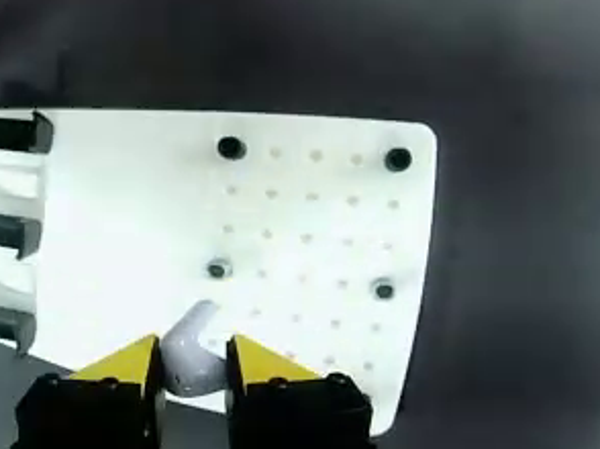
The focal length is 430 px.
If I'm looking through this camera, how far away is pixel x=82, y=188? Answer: ~0.220 m
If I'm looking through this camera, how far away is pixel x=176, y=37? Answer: ~0.222 m
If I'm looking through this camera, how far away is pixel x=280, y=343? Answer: ~0.211 m
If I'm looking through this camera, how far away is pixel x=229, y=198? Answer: ~0.212 m
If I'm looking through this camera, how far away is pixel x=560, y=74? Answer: ~0.200 m
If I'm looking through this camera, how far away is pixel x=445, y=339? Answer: ~0.209 m
